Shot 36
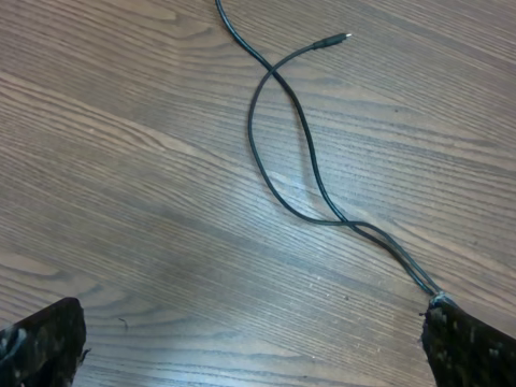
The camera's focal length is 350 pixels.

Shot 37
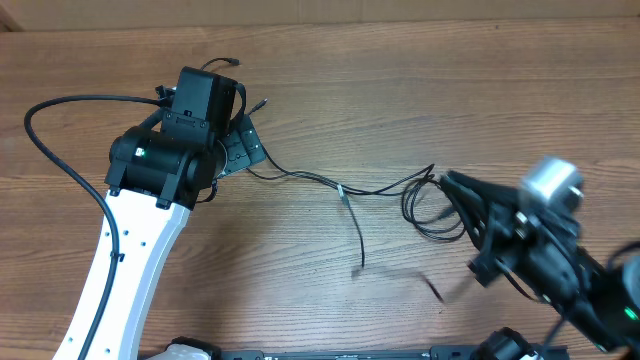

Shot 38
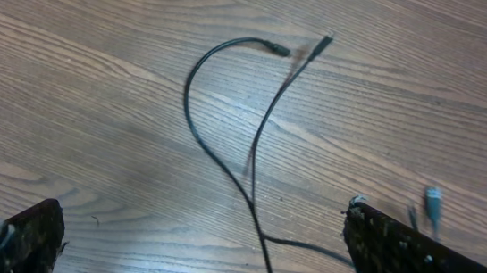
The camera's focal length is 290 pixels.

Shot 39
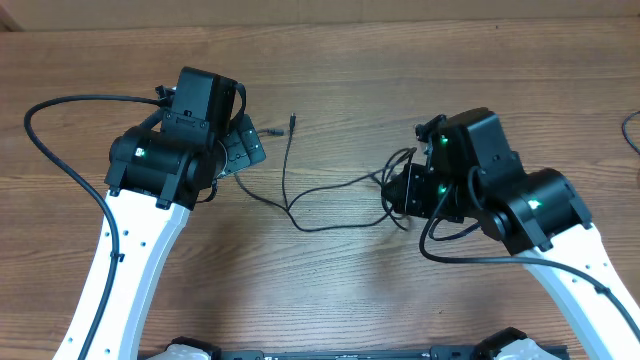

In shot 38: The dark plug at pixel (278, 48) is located 31.2 centimetres from the end effector's fingertips.
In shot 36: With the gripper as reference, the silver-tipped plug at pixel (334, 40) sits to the right.
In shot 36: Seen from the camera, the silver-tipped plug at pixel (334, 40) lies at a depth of 37.0 centimetres.
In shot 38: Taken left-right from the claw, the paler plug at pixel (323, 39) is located 15.2 centimetres to the right.
